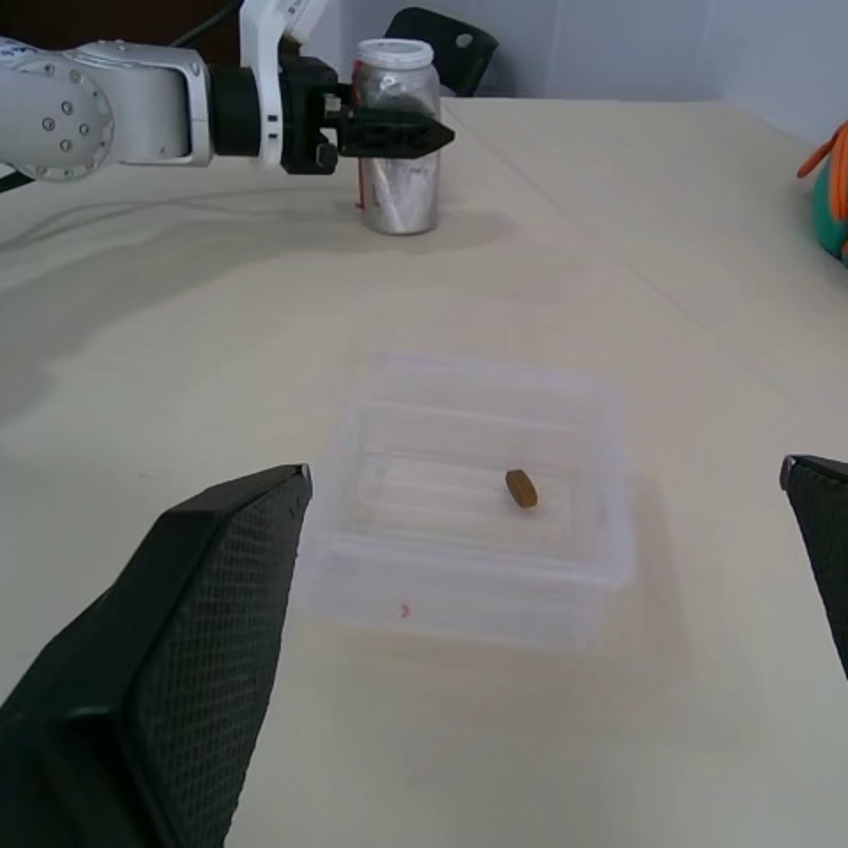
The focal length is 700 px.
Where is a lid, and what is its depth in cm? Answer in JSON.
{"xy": [391, 53], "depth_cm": 40.2}
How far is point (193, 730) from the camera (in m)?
0.064
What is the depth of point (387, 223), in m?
0.465
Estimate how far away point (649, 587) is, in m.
0.263
